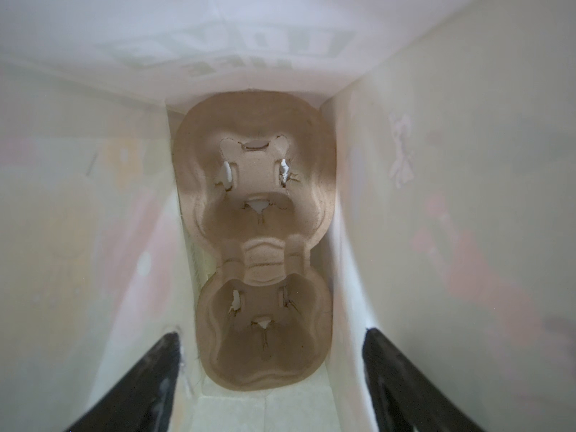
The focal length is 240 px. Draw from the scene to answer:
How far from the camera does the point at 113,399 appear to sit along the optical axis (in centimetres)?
6.3

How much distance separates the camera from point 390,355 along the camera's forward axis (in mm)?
82

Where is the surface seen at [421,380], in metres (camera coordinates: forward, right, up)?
(0.071, 0.036, -0.042)

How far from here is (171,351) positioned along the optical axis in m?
0.09

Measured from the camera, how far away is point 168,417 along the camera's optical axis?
86mm

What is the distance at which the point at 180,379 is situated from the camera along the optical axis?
0.571ft

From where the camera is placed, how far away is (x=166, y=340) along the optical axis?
87 mm

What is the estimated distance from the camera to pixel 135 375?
0.232 feet

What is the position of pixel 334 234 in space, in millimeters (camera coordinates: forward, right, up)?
(171, 32, -12)

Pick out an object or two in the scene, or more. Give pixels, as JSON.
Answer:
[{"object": "brown two-well pulp cup carrier", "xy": [260, 239]}]

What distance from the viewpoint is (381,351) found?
0.284 feet
